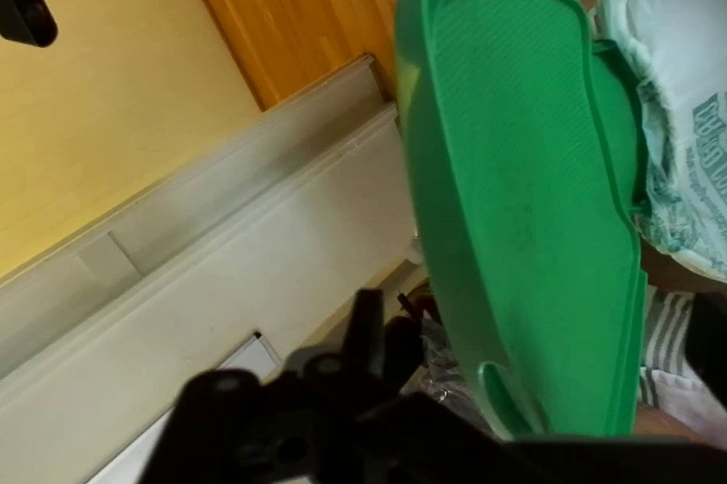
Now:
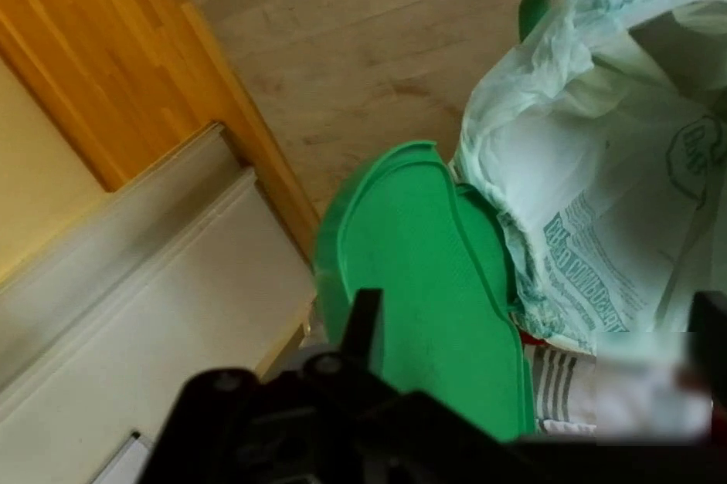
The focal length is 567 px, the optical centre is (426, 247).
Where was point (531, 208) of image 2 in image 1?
[682, 80]
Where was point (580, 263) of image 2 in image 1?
out of view
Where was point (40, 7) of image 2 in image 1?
out of view
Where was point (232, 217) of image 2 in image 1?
[370, 149]
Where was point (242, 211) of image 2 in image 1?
[379, 144]
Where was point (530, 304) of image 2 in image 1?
[659, 205]
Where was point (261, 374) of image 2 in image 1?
[370, 289]
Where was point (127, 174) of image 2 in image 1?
[281, 96]
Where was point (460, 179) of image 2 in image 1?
[600, 33]
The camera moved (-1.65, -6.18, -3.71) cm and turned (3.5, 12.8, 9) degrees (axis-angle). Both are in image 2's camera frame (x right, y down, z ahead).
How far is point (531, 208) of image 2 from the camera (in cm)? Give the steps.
Same point in image 1: (682, 80)
Lens distortion: small
Without the rotation = (682, 80) rotated by (-3.5, -12.8, -9) degrees = (515, 101)
Parallax in y = 101 - 208 = -107 px
Pixels from centre = 101 - 247 = -146 px
Depth = (focal length × move down - pixels from centre × move ahead) / parallax = (567 × (-6.18) - (-146) × (-3.71)) / (-107) = (-3504.06 - 541.66) / (-107) = -4045.72 / (-107) = 37.8 cm
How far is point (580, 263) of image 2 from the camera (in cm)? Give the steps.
Same point in image 1: out of view, so can't triangulate
Depth ≈ 42.2 cm
